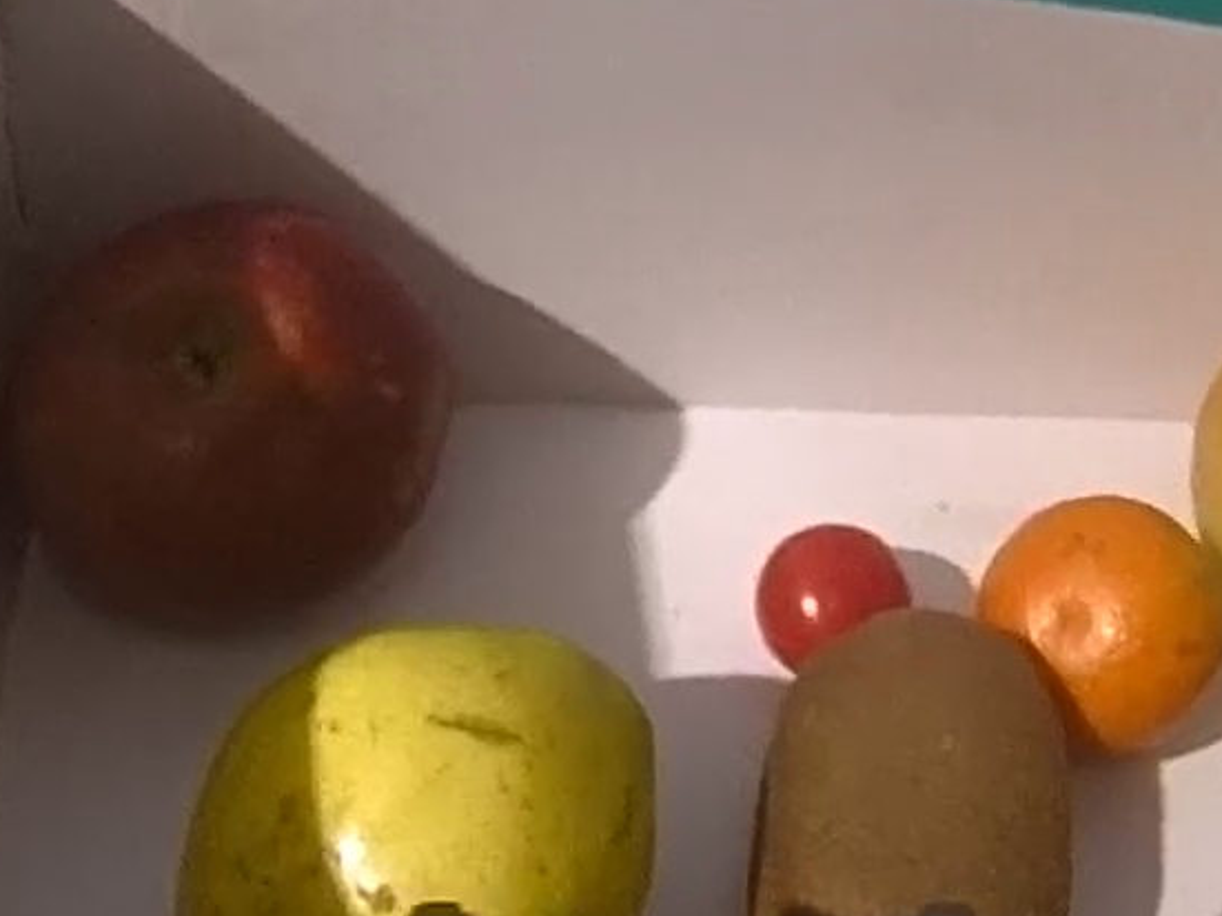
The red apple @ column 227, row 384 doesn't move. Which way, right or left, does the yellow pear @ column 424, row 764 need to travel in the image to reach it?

left

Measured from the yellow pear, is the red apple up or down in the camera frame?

up

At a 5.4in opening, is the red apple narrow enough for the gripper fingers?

yes

